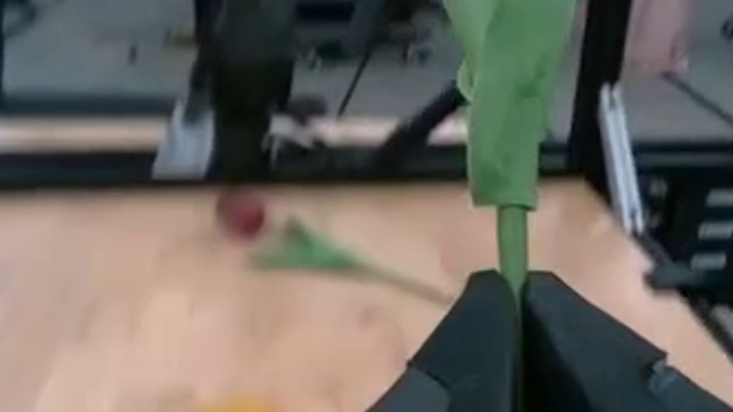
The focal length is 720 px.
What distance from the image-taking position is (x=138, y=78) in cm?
346.7

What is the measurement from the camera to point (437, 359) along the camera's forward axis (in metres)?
0.076

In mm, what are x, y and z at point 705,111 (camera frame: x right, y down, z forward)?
(1675, -465, 3368)

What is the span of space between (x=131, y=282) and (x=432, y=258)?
24.3 centimetres

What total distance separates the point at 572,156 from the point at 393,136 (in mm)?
198

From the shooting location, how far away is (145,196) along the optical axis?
2.335 ft

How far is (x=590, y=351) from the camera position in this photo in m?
0.076

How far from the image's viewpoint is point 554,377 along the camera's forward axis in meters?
0.081

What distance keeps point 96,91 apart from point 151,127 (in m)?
2.699

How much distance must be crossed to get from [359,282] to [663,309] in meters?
0.246

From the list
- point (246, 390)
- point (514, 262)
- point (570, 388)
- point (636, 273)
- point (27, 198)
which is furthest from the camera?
point (27, 198)

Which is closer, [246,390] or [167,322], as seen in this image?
[246,390]

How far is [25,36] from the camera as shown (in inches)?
160.05

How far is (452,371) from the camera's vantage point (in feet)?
0.241

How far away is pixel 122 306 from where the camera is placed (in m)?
0.557

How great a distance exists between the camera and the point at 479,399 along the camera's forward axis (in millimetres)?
67

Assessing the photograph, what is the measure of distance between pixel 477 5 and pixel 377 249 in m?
0.529

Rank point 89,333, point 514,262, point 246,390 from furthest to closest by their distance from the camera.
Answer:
point 89,333, point 246,390, point 514,262

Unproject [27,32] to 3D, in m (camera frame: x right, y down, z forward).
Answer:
(-1.846, -0.959, 4.148)

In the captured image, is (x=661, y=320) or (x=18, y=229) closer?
(x=661, y=320)

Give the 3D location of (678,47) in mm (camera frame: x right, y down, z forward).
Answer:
(1779, -902, 3892)

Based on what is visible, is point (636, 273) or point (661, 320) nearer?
point (661, 320)

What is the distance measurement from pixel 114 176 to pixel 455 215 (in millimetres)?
329
